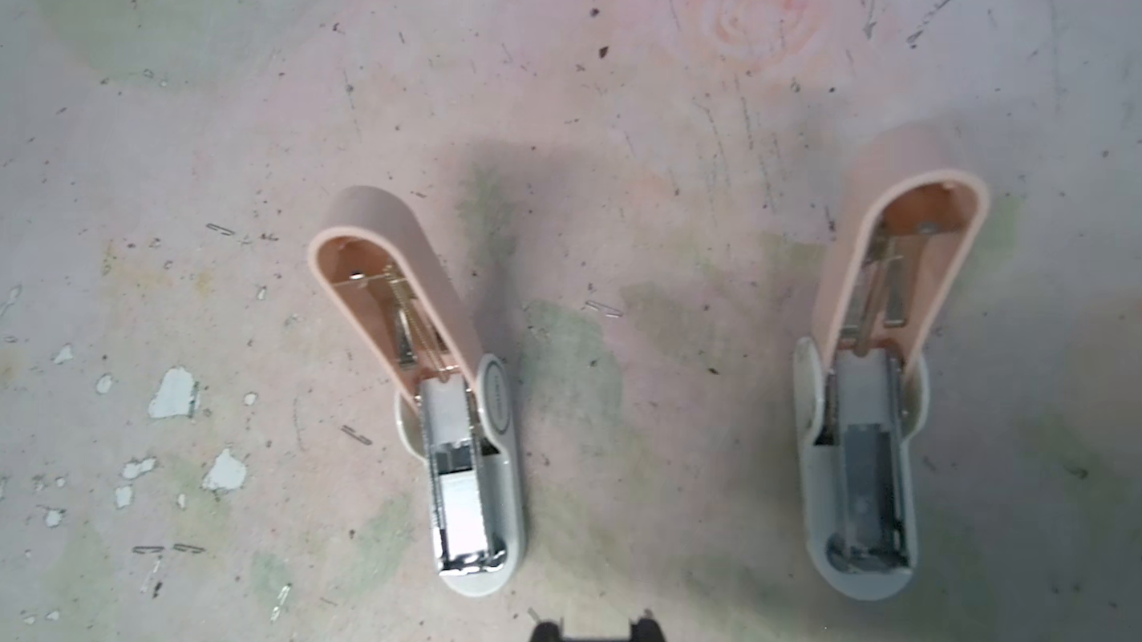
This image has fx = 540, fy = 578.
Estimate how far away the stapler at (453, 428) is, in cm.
14.2
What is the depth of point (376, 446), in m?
0.181
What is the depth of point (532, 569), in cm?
16.7
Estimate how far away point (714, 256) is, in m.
0.172
